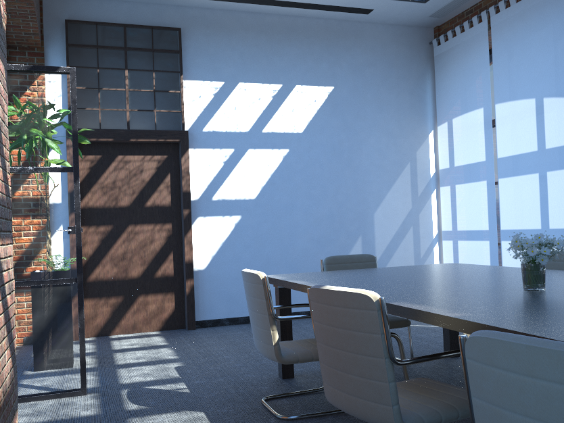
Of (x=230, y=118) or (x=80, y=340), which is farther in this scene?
(x=230, y=118)

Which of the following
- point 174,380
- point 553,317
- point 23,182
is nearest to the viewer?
point 553,317

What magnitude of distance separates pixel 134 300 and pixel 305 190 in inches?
101

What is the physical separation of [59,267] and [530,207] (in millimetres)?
4990

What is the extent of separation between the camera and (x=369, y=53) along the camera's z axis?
8287 millimetres

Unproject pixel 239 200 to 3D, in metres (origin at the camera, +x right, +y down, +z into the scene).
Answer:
(-0.54, -0.14, 7.64)

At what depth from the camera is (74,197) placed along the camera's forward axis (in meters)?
4.57

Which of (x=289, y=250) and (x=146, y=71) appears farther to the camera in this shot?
(x=289, y=250)

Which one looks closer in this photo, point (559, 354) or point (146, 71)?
point (559, 354)

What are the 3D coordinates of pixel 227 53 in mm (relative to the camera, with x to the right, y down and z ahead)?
(-690, -2016, 7675)

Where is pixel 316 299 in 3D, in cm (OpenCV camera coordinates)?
(16, 39, 265)

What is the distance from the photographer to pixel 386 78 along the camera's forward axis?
8.35m

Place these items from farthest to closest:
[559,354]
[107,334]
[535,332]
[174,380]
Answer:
[107,334] > [174,380] > [535,332] > [559,354]

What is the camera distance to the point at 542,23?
644 cm

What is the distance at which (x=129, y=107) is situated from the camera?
723 cm

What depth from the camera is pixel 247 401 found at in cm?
412

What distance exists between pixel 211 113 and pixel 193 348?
300cm

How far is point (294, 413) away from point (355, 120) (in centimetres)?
515

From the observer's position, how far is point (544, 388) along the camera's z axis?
3.98ft

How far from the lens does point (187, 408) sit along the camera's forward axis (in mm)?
4030

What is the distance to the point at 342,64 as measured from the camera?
8.16 metres

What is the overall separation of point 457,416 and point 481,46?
6043 mm

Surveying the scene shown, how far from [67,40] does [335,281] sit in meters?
4.79
